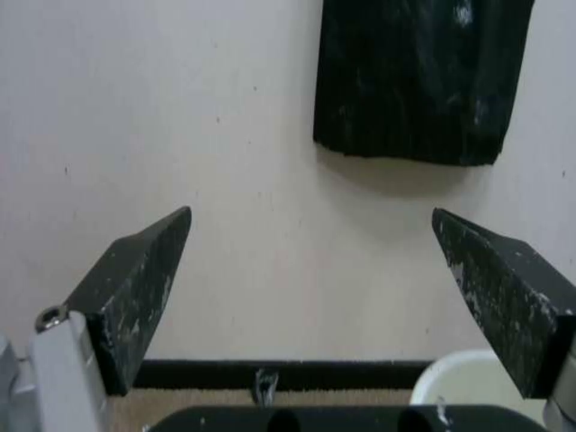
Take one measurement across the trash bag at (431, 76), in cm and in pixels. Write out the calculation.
Physical size ~ 29.5 cm
Edge pixels: (318, 67), (516, 84)
Size in pixels = sqrt((516 - 318)**2 + (84 - 67)**2) = 199 px
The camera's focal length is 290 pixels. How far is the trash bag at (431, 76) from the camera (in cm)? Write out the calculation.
Depth = focal length * physical size / size in pixels = 290 * 29.5 / 199 = 43.0 cm
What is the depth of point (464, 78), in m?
0.416
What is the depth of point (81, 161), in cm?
48.2
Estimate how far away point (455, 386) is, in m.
0.303
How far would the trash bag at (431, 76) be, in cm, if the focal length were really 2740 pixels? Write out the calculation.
Depth = focal length * physical size / size in pixels = 2740 * 29.5 / 199 = 406.2 cm
